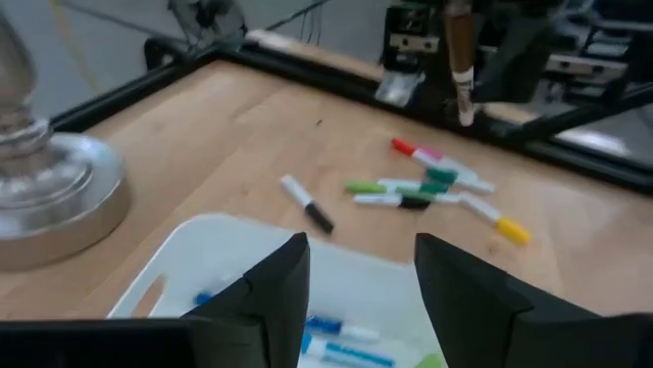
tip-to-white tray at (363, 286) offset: Right: 1.3 cm; down: 8.3 cm; forward: 9.0 cm
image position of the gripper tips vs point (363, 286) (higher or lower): Higher
